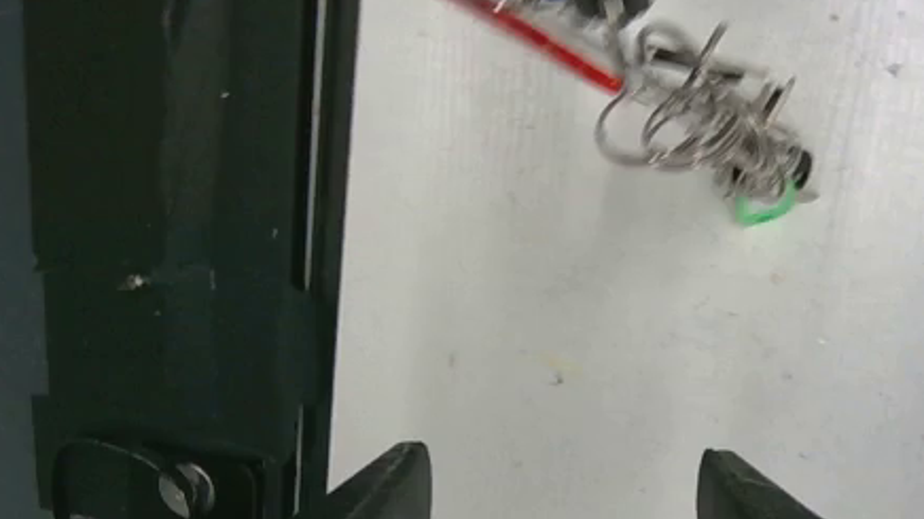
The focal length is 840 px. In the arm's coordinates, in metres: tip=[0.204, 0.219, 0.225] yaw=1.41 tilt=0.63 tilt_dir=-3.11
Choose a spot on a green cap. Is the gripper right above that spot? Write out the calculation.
Green cap: pixel (759, 204)
Where the gripper would land: (641, 280)
Gap right in the picture: about 0.049 m
Gap up in the picture: about 0.033 m
Picture right, in the arm's axes = (cos(yaw), sin(yaw)) = (cos(1.41), sin(1.41)) = (0.160, 0.987)
Picture up, in the arm's axes = (-sin(yaw), cos(yaw)) = (-0.987, 0.160)
Move = gap right * picture right + gap up * picture up = 0.049 * (0.160, 0.987) + 0.033 * (-0.987, 0.160) = (-0.025, 0.054) m
Target = tip + move = (0.204, 0.219) + (-0.025, 0.054) = (0.179, 0.273) m
Length of the move = sqrt((-0.025)^2 + 0.054^2) = 0.060 m
Lined up (within 0.02 m)? 0.060 >= 0.02, so no
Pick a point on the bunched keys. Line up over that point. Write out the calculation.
Bunched keys: pixel (700, 102)
Where the gripper would land: (641, 280)
Gap right in the picture: about 0.022 m
Gap up in the picture: about 0.075 m
Picture right, in the arm's axes = (cos(yaw), sin(yaw)) = (cos(1.41), sin(1.41)) = (0.160, 0.987)
Picture up, in the arm's axes = (-sin(yaw), cos(yaw)) = (-0.987, 0.160)
Move = gap right * picture right + gap up * picture up = 0.022 * (0.160, 0.987) + 0.075 * (-0.987, 0.160) = (-0.071, 0.034) m
Target = tip + move = (0.204, 0.219) + (-0.071, 0.034) = (0.133, 0.253) m
Length of the move = sqrt((-0.071)^2 + 0.034^2) = 0.079 m
Lined up to begin with (within 0.02 m)? 0.079 >= 0.02, so no
